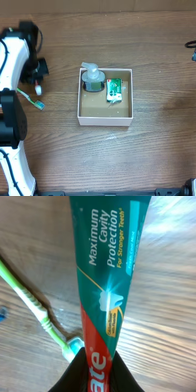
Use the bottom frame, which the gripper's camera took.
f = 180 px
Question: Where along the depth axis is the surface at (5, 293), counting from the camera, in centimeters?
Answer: 17.2 centimeters

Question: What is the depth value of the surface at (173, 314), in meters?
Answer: 0.171 meters

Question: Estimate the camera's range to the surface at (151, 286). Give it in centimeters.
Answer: 15.9 centimeters

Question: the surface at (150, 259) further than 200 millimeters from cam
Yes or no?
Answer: no

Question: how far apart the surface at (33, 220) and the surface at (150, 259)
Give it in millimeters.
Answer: 101 millimeters

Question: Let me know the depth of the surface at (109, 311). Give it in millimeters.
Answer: 66 millimeters

